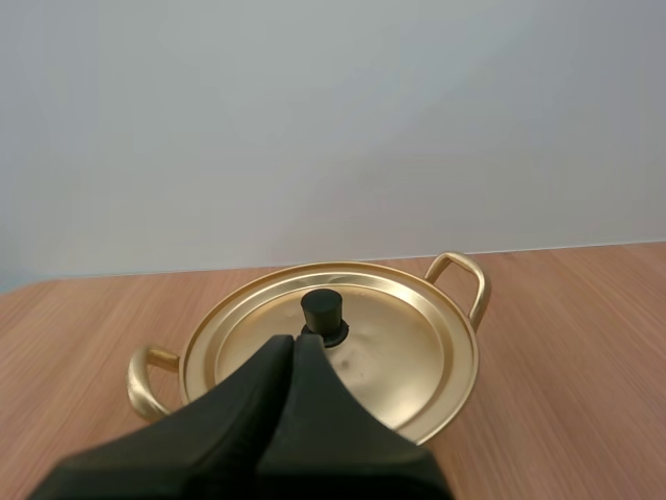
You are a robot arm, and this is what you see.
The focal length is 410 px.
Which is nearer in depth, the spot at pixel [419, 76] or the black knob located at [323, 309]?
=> black knob located at [323, 309]
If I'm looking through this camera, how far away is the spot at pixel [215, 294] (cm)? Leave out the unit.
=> 40.6
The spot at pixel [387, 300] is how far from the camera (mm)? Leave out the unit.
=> 274
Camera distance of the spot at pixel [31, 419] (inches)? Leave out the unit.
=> 11.3
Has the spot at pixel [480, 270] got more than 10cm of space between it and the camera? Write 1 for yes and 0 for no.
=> 1
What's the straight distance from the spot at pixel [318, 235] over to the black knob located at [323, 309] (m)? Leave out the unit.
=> 0.217
